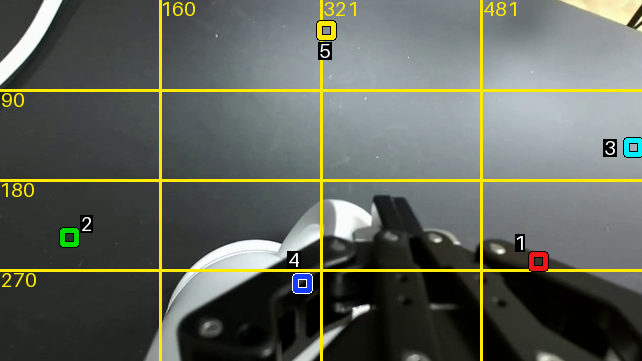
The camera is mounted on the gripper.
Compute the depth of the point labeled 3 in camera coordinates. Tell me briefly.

Roughly 15.8 inches.

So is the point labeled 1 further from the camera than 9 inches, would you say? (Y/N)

N.

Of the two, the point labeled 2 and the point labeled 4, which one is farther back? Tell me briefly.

Farther: the point labeled 2

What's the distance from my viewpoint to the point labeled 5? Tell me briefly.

Somewhere near 12.8 inches.

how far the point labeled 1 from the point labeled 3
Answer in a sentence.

It comes to 15.7 inches.

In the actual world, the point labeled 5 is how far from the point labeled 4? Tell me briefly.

Somewhere around 10.8 inches.

